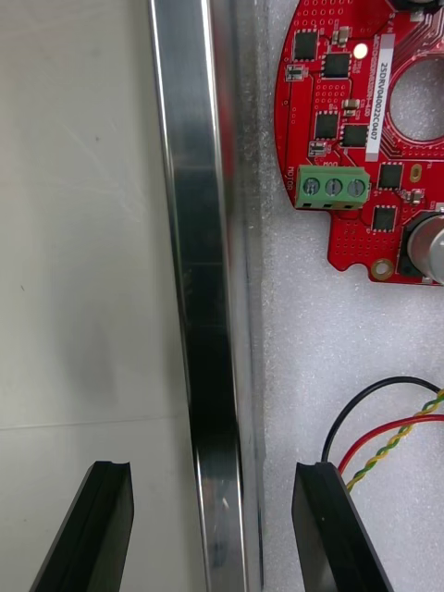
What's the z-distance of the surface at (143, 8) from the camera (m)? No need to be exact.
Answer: Approximately 0.09 m.
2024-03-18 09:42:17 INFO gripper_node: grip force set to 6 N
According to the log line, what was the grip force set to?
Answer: The grip force was set to 6 N.
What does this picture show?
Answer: Two dark gripper fingers reach in from the bottom of a view of a shiny metal bar, with a red circuit board and some coloured wires on a pale surface to its right.
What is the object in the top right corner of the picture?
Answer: A red circuit board
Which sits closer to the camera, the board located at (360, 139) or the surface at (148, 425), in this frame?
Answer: The board located at (360, 139).
